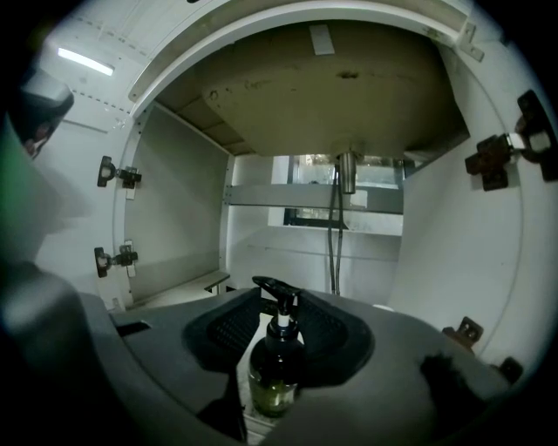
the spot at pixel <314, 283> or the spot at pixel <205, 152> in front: The spot at pixel <205, 152>
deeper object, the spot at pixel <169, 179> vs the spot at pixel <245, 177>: The spot at pixel <245, 177>
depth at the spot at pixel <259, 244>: 55.3cm
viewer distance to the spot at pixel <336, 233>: 44.5cm
